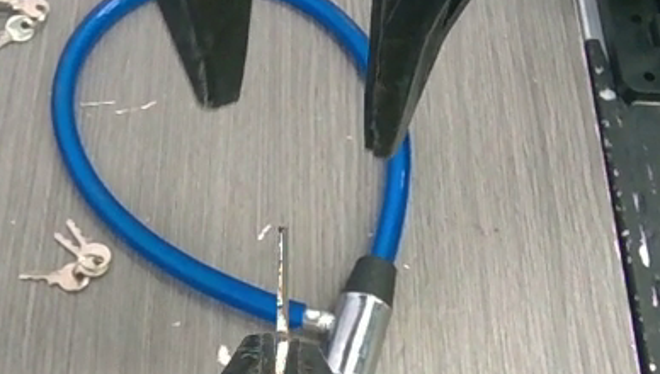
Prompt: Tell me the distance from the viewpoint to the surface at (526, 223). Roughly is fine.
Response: approx. 37 centimeters

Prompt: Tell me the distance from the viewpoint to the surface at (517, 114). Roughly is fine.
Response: approx. 41 centimeters

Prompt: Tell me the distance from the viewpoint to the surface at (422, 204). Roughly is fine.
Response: approx. 37 centimeters

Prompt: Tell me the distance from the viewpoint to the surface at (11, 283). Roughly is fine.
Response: approx. 33 centimeters

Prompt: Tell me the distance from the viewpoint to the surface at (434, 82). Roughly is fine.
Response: approx. 41 centimeters

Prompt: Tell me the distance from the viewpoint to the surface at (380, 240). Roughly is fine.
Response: approx. 35 centimeters

